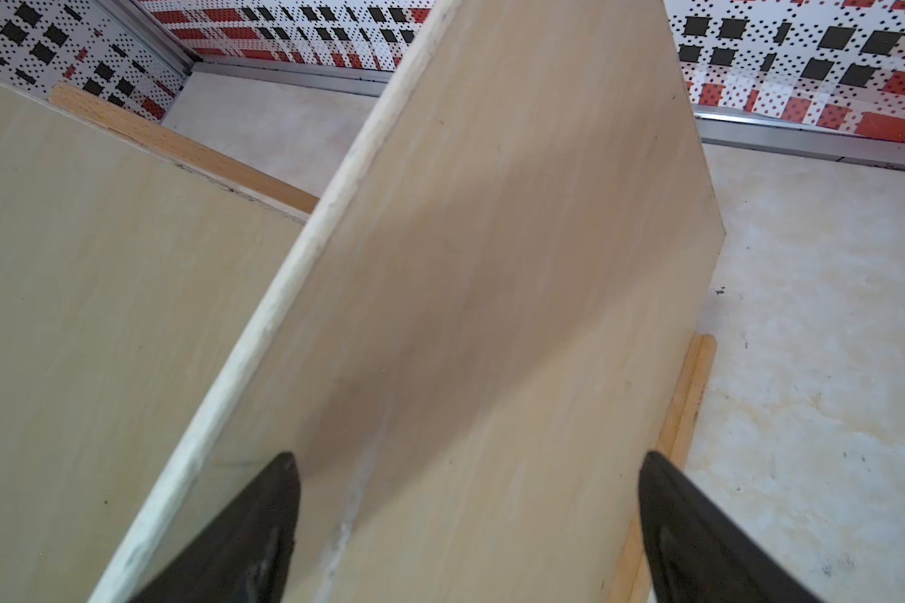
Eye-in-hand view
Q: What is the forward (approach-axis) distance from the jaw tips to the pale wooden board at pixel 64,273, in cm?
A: About 11.7 cm along the axis.
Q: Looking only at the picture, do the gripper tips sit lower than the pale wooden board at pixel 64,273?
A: Yes.
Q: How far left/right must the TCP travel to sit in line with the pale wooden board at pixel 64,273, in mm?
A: Just about 201 mm to the left.
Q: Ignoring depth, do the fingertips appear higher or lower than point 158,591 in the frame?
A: The fingertips are higher in the frame.
